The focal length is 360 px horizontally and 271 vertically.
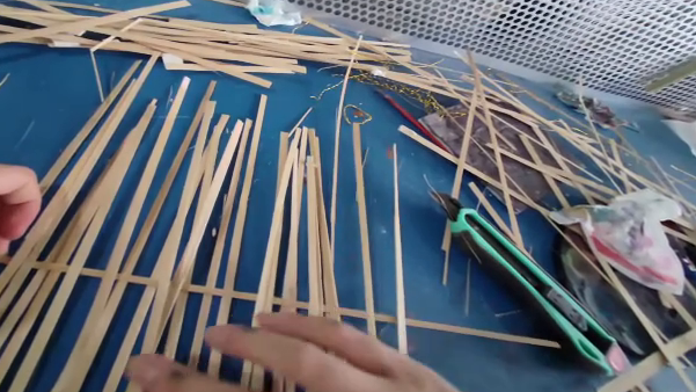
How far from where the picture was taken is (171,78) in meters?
0.245

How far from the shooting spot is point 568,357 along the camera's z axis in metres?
0.279

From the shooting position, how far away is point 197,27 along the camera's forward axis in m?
0.282

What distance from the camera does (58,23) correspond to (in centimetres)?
20.6

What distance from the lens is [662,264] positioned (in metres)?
0.375

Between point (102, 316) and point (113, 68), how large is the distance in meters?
0.212

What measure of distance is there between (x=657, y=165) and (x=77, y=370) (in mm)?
612

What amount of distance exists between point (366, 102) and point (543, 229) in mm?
206

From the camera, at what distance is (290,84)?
0.993 ft

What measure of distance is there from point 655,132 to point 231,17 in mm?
631

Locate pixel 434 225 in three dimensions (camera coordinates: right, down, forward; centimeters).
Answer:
(6.0, 2.5, 29.9)

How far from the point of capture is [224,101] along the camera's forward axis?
25.9cm

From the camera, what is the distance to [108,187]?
0.608 ft

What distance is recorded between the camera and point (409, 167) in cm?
32.1

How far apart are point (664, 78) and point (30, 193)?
74.6 cm

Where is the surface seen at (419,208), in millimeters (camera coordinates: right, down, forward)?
(51, 9, 300)

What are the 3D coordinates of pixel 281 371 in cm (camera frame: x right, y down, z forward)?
(-2.5, 7.7, 14.1)
